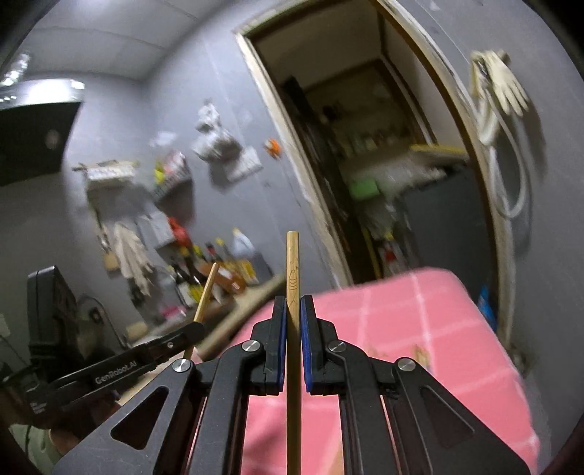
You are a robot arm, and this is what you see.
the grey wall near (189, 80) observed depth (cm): 90
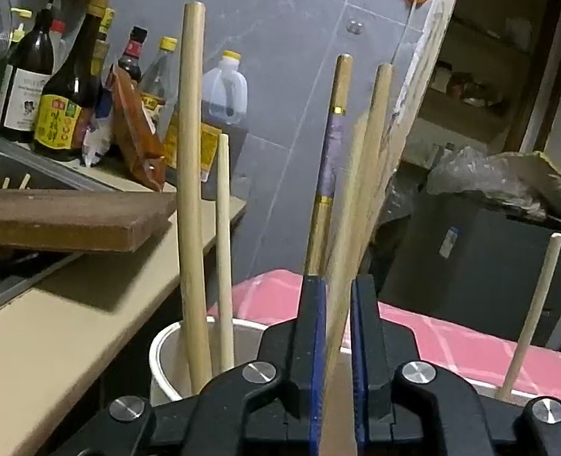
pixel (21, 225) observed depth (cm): 28
